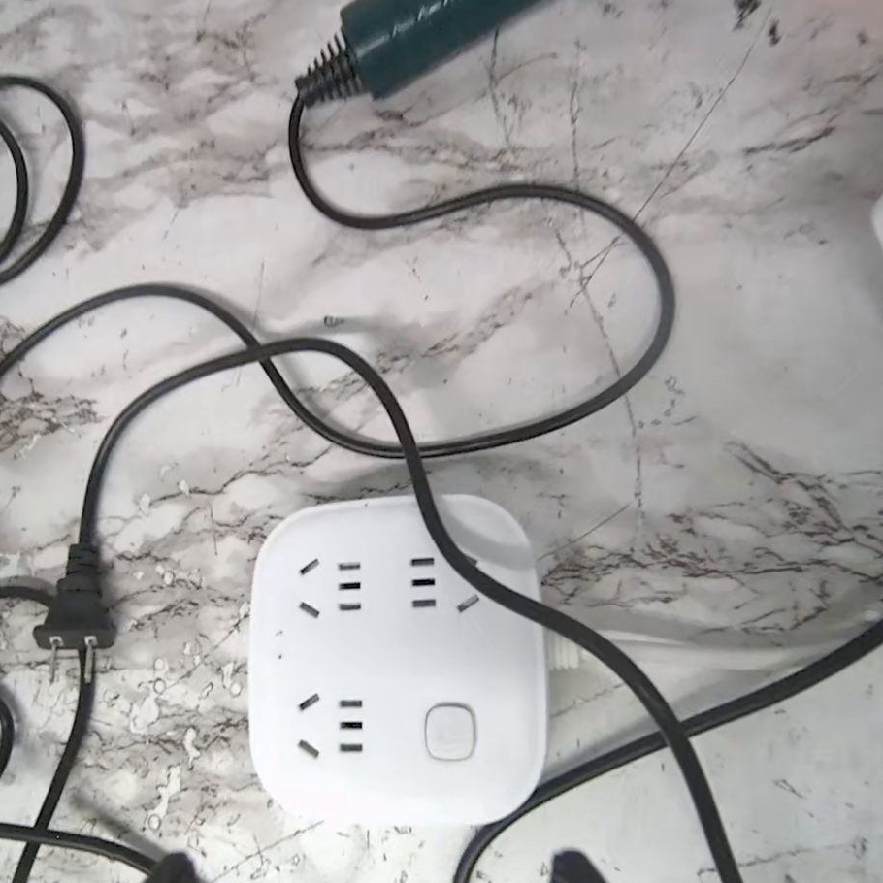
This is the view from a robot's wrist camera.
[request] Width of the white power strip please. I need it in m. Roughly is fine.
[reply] 0.10 meters.
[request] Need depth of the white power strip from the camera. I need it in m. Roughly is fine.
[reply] 0.21 meters.
